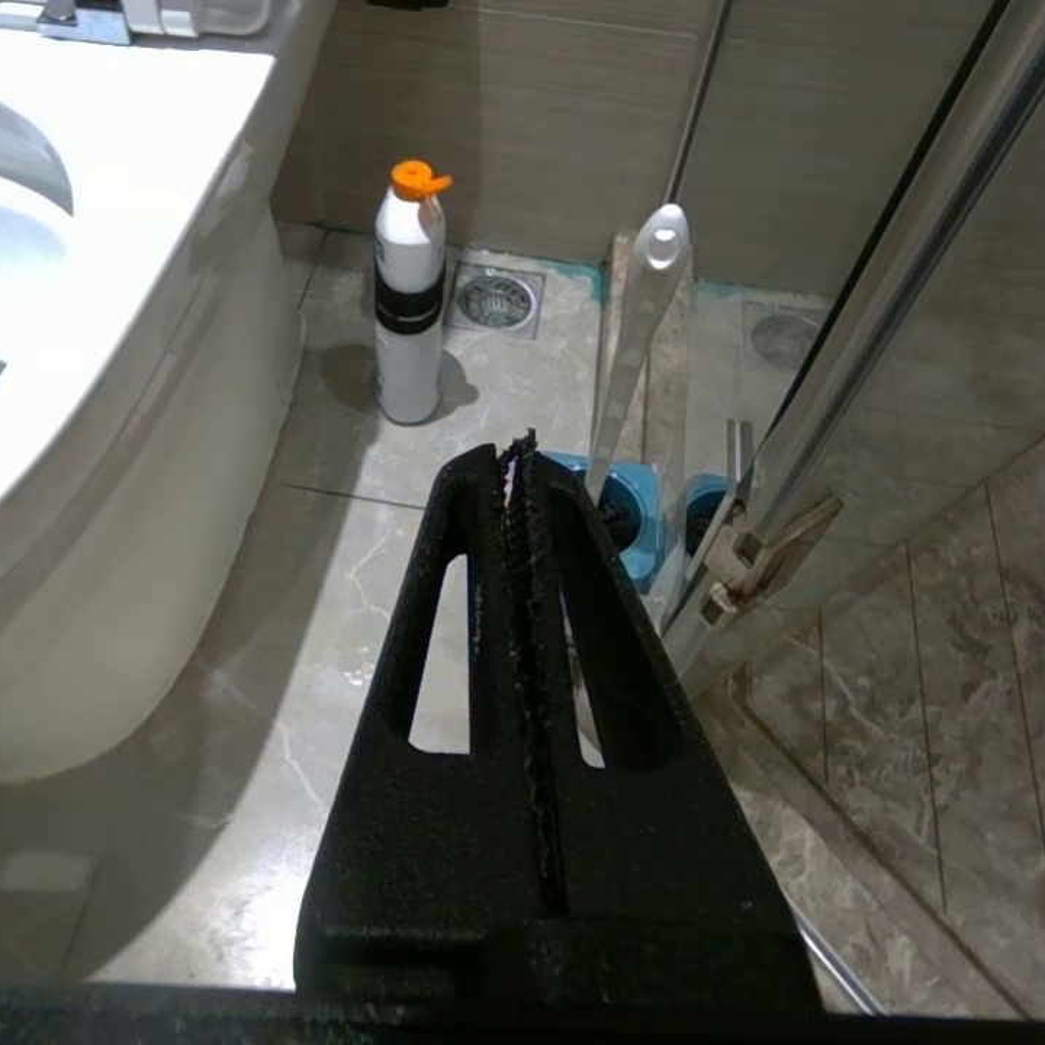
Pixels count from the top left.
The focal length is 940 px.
Determine the physical width of the cleaner.
=> Close to 60 mm.
Depth to the cleaner, please.
=> The depth is 738 mm.
Please give distance of the drain @ (495, 299) from the cleaner @ (411, 219).
=> roughly 316 mm
